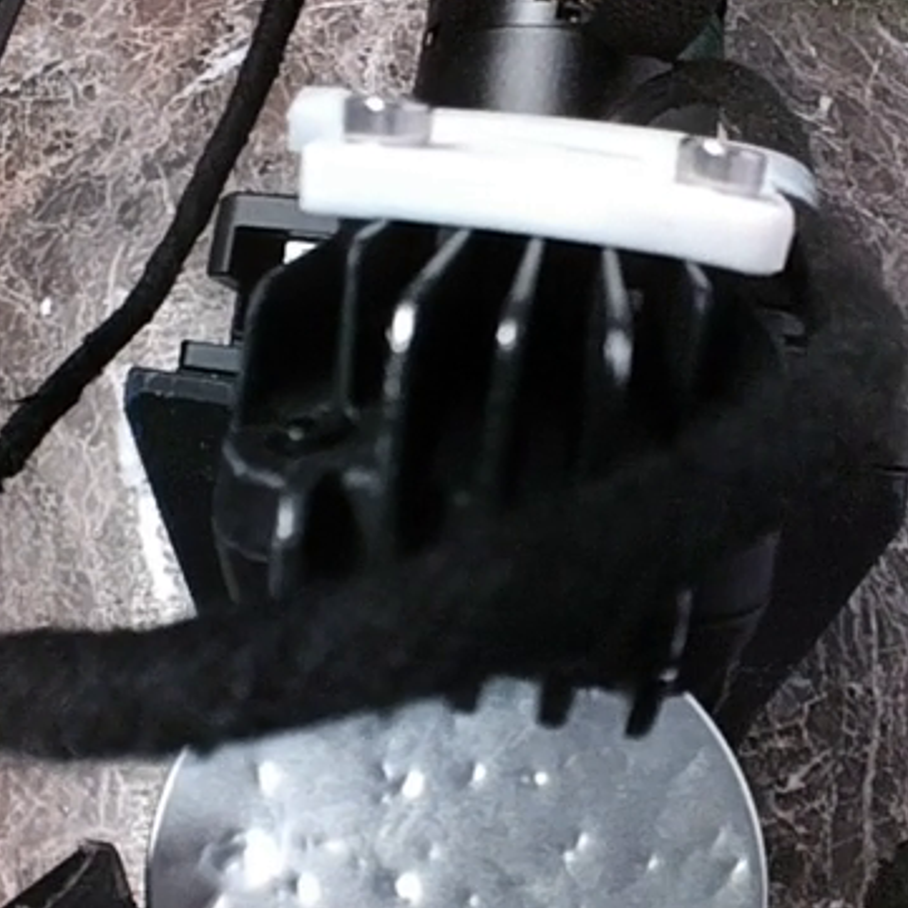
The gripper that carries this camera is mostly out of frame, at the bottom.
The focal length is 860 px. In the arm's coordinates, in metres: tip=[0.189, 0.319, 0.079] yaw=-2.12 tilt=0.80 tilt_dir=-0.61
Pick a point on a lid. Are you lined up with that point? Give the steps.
Lid: at (451, 896)
Spot straight below the gripper: (501, 896)
Gap right in the picture ≈ -0.006 m
Gap up in the picture ≈ 0.001 m
Picture right, in the arm's axes = (cos(yaw), sin(yaw)) = (cos(-2.12), sin(-2.12)) = (-0.522, -0.853)
Picture up, in the arm's axes = (-sin(yaw), cos(yaw)) = (0.853, -0.522)
Move = gap right × picture right + gap up × picture up = -0.006 × (-0.522, -0.853) + 0.001 × (0.853, -0.522) = (0.004, 0.005) m
Goal = tip + move = (0.189, 0.319) + (0.004, 0.005) = (0.193, 0.324) m
Length of the move = √(0.004² + 0.005²) = 0.006 m
Lined up (within 0.02 m)? 0.006 < 0.02, so yes
